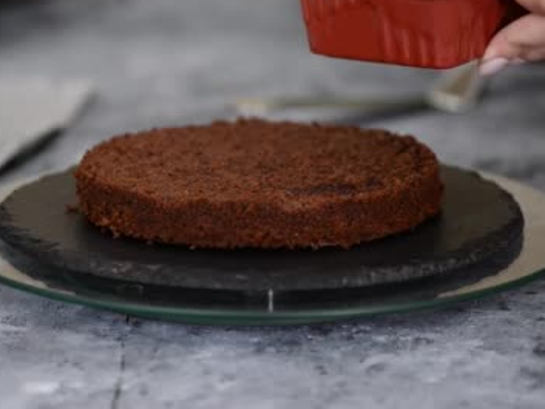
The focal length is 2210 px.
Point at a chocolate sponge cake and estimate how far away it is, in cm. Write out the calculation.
Location: (260, 185)
Edge pixels: (77, 185), (442, 185)
Span in the image = 442 − 77 = 365 px
Real span ≈ 19.7 cm
Depth = focal length × real span ÷ span in the image = 2210 × 19.7 ÷ 365 = 119.3 cm
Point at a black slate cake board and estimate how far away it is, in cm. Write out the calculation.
Location: (263, 273)
Edge pixels: (3, 255), (517, 250)
Span in the image = √((517 − 3)² + (255 − 250)²) = 514 px
Real span ≈ 26.9 cm
Depth = focal length × real span ÷ span in the image = 2210 × 26.9 ÷ 514 = 115.7 cm
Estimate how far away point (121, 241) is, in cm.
118.2
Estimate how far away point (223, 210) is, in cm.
115.2
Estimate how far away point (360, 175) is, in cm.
119.7
